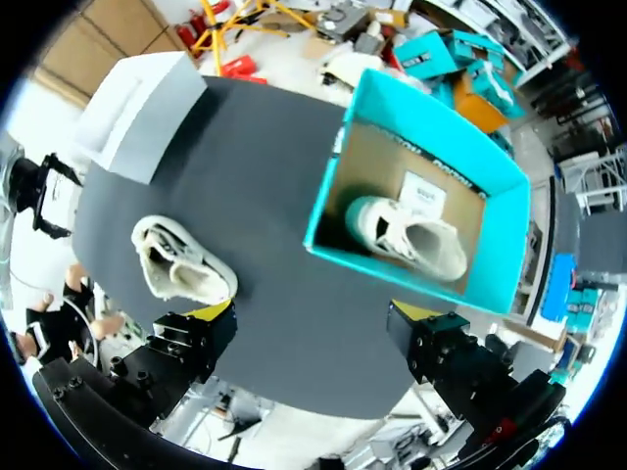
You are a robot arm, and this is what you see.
Pixel (310, 276) is at a depth of 0.377 meters.
Measured from the camera, the table shoe @ (181, 258) is 0.289 meters away.
From where the picture was taken, pixel (373, 260) is about 0.341 meters away.
The distance between the lens and pixel (312, 204) is 0.381 meters.
The distance from pixel (459, 130) to the table shoe @ (181, 258) is 0.519 meters.
In this image, pixel (459, 184) is behind pixel (459, 130) by roughly 0.123 meters.
The range from the camera to pixel (360, 387) is 0.375 meters.
